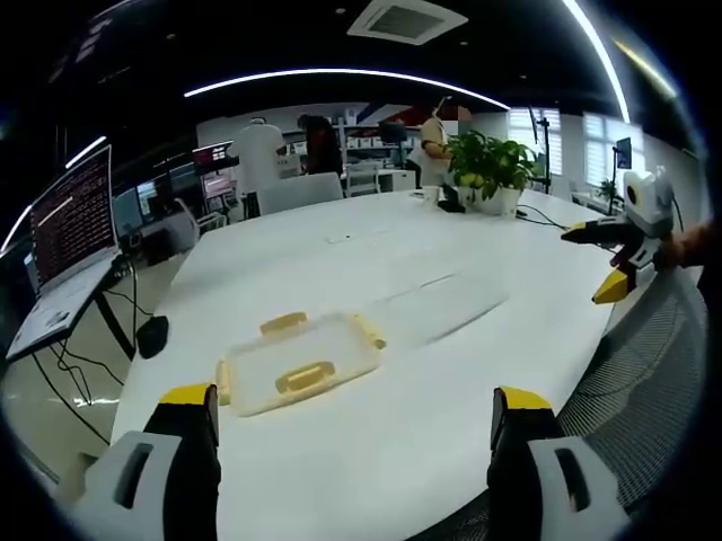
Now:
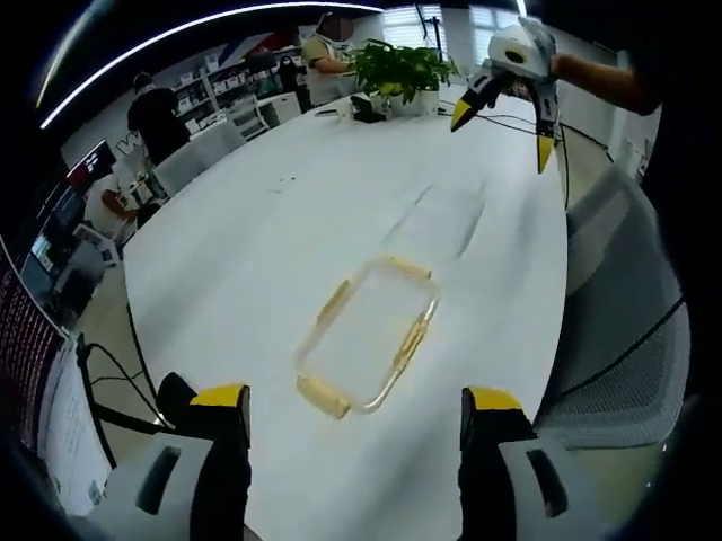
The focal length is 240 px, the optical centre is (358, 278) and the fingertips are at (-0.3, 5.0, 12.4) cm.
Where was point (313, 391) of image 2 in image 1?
[220, 374]
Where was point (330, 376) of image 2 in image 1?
[240, 376]
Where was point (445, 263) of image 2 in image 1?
[408, 343]
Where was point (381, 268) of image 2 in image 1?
[345, 323]
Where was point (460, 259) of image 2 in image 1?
[426, 346]
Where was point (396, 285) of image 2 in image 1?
[345, 340]
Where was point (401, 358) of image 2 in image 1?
[287, 389]
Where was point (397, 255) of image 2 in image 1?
[366, 317]
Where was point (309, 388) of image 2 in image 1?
[220, 370]
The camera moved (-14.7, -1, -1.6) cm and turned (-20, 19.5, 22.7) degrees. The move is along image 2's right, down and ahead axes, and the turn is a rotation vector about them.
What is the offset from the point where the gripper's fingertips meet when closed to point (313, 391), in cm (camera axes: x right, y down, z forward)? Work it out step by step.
Same point in image 1: (220, 374)
Lens distortion: too large to triangulate
Depth by eye ~ 22.4 cm
Right of the camera ~ -4.6 cm
Down from the camera ~ 11.7 cm
Offset = (right, down, depth) - fingertips = (-4.6, 11.7, 22.4) - (-0.3, 5.0, 12.4) = (-4.3, 6.7, 10.0) cm
Between the fingers? no
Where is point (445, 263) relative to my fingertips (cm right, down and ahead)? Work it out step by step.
Same point in image 1: (408, 343)
Lens distortion: small
With the camera's turn undone = (408, 343) rotated by (20, -19.5, -22.7) degrees = (330, 251)
Parallax in x = 330 - 445 = -115 px
Pixels from centre = 330 - 358 = -28 px
Depth = (focal length * move right - pixels from centre * move ahead) / parallax = (240 * (-14.7) - (-28) * (-1.6)) / (-115) = (-3528 - 44.8) / (-115) = -3572.8 / (-115) = 31.1 cm
Right of the camera ~ 11.8 cm
Down from the camera ~ -2.1 cm
Offset = (right, down, depth) - fingertips = (11.8, -2.1, 31.1) - (-0.3, 5.0, 12.4) = (12.1, -7.1, 18.7) cm
Between the fingers? no
